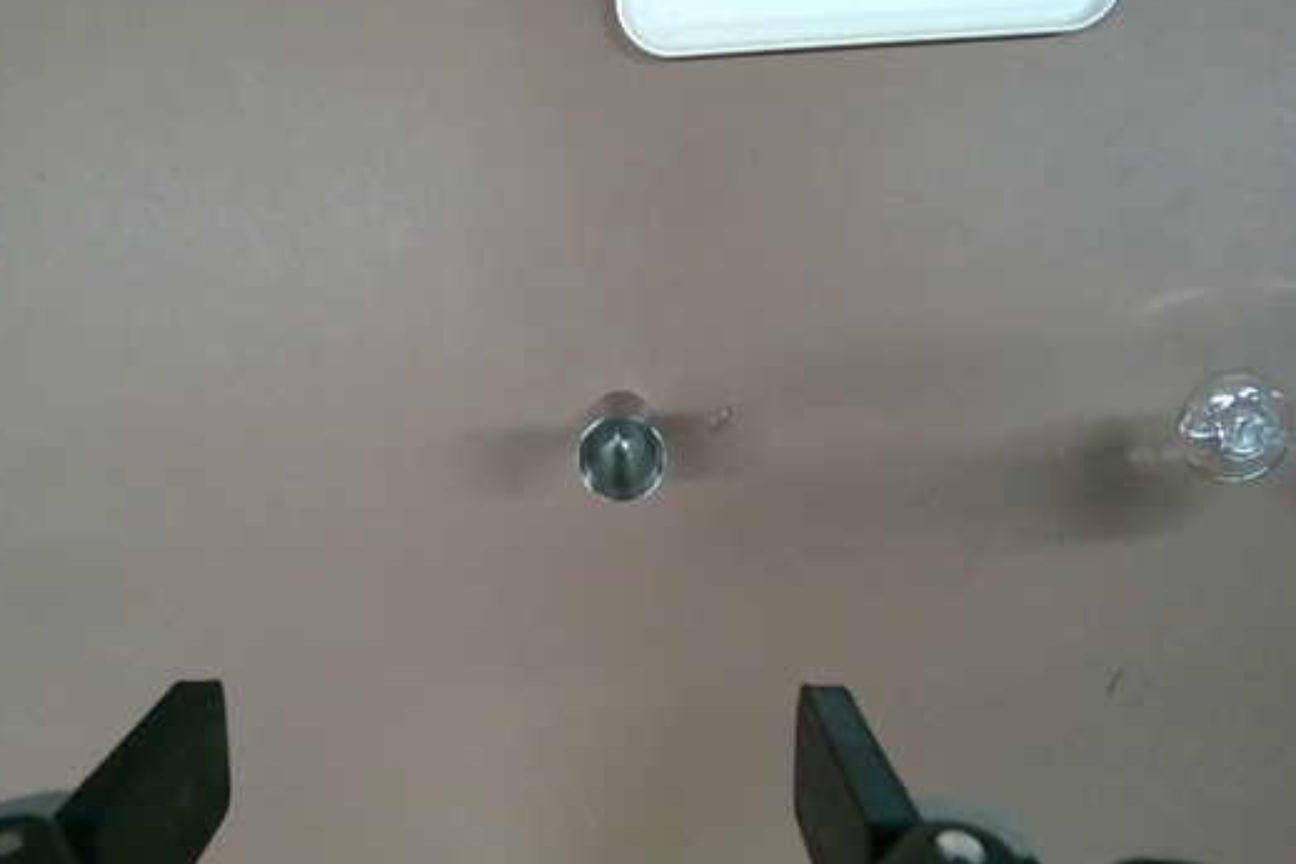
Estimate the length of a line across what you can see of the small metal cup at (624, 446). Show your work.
Actual span ≈ 4.7 cm
Opposite edges: (578, 446), (665, 446)
Span in pixels = 665 - 578 = 87 px
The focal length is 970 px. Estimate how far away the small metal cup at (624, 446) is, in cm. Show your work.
Distance from the camera = focal length * actual span / span in pixels = 970 * 4.7 / 87 = 52.4 cm
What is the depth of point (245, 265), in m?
0.627
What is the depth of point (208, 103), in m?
0.616
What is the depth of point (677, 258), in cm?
61.7
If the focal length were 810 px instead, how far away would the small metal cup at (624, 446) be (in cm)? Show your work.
Distance from the camera = focal length * actual span / span in pixels = 810 * 4.7 / 87 = 43.8 cm
